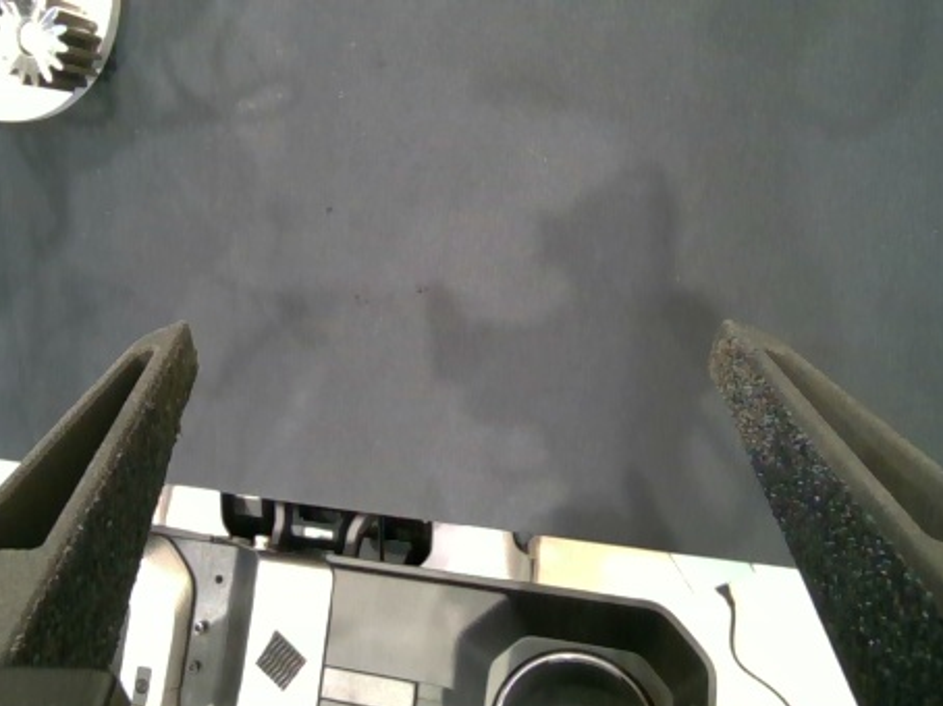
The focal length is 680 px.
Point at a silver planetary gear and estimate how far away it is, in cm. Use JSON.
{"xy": [52, 42], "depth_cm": 29.9}
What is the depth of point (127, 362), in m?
0.108
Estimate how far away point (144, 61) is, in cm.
33.0
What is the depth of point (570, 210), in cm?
29.6
